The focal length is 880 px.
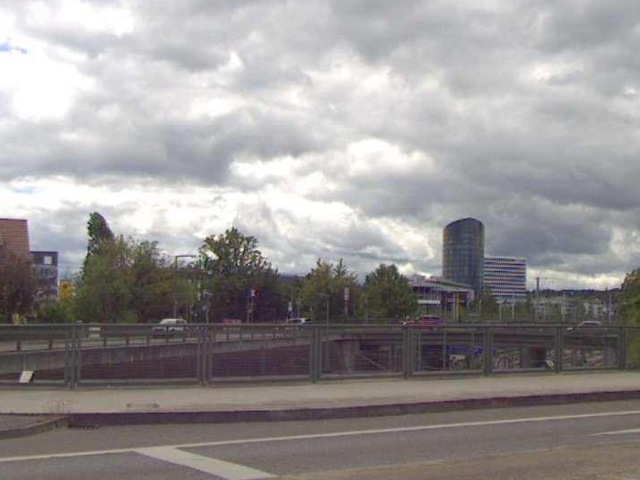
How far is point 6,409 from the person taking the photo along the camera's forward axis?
39.2 feet

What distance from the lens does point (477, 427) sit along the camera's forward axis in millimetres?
11320

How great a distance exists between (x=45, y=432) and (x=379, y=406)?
5.37m

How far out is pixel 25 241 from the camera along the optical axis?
76779 mm

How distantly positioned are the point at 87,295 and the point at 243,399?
63.6 meters

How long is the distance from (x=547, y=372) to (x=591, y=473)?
12.8m

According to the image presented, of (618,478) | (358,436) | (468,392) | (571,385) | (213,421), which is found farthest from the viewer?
(571,385)

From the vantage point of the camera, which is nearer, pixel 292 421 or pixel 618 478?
pixel 618 478

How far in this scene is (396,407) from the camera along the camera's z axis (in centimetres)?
1412

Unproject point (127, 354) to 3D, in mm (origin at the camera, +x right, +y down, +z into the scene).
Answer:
(-9586, 5528, 43154)

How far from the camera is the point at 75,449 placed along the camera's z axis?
30.7 ft

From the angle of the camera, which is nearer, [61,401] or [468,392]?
[61,401]

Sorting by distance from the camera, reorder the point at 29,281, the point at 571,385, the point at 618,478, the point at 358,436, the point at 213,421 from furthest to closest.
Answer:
the point at 29,281
the point at 571,385
the point at 213,421
the point at 358,436
the point at 618,478

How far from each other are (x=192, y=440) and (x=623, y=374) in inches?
482

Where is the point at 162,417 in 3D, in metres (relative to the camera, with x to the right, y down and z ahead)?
(-2.24, 2.42, 12.29)

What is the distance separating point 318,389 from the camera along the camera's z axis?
48.4 feet

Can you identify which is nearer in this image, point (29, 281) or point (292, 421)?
point (292, 421)

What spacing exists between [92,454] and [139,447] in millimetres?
625

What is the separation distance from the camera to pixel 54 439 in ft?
32.8

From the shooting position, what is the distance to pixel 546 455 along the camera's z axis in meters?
7.30

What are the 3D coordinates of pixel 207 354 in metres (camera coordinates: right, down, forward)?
(-2.03, 2.00, 15.70)

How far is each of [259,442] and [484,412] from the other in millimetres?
4661

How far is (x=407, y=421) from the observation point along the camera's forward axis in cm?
1211
